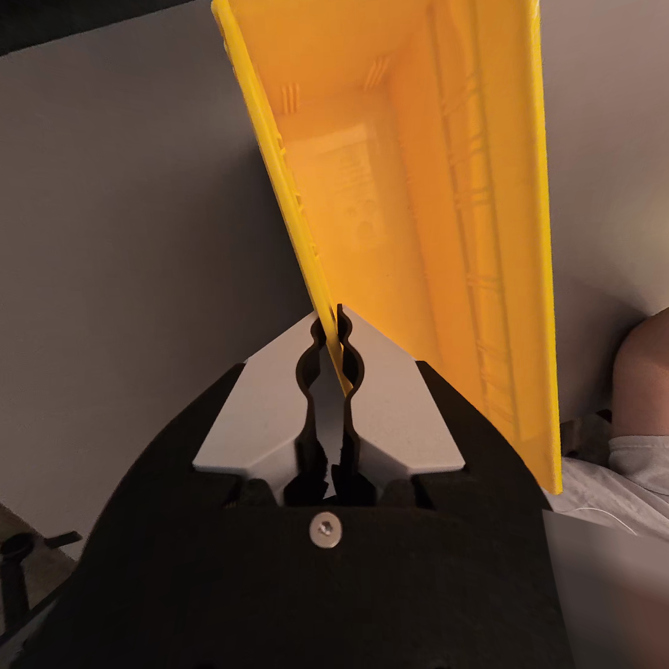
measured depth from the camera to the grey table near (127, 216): 10.2 inches
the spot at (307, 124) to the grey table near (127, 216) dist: 7.5 inches
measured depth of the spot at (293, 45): 5.2 inches
